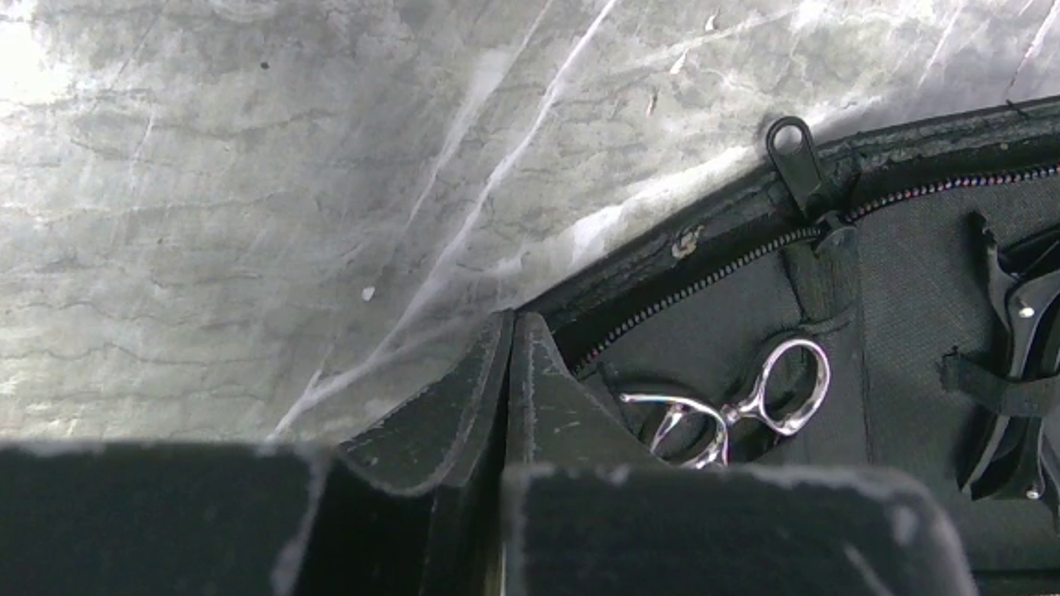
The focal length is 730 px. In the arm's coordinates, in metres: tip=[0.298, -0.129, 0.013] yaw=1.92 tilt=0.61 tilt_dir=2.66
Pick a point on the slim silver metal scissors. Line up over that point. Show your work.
Slim silver metal scissors: pixel (680, 403)
Going straight down, the gripper lands at: (503, 311)
Gap right in the picture ≈ 0.043 m
Gap up in the picture ≈ -0.034 m
Picture right, in the arm's axes = (cos(yaw), sin(yaw)) = (cos(1.92), sin(1.92)) = (-0.342, 0.940)
Picture up, in the arm's axes = (-sin(yaw), cos(yaw)) = (-0.940, -0.342)
Move = gap right × picture right + gap up × picture up = 0.043 × (-0.342, 0.940) + (-0.034) × (-0.940, -0.342) = (0.017, 0.052) m
Goal = tip + move = (0.298, -0.129) + (0.017, 0.052) = (0.315, -0.077) m
Distance to move = √(0.017² + 0.052²) = 0.055 m
Lined up to begin with (within 0.02 m)? 0.055 ≥ 0.02, so no
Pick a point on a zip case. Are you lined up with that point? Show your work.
Zip case: pixel (955, 255)
Going straight down, the gripper lands at: (503, 311)
Gap right in the picture ≈ 0.119 m
Gap up in the picture ≈ -0.005 m (measured parallel to the ground, though from here the point appears above the landing spot)
Picture right, in the arm's axes = (cos(yaw), sin(yaw)) = (cos(1.92), sin(1.92)) = (-0.342, 0.940)
Picture up, in the arm's axes = (-sin(yaw), cos(yaw)) = (-0.940, -0.342)
Move = gap right × picture right + gap up × picture up = 0.119 × (-0.342, 0.940) + (-0.005) × (-0.940, -0.342) = (-0.036, 0.114) m
Goal = tip + move = (0.298, -0.129) + (-0.036, 0.114) = (0.262, -0.015) m
Distance to move = √((-0.036)² + 0.114²) = 0.120 m
Lined up (within 0.02 m)? 0.120 ≥ 0.02, so no
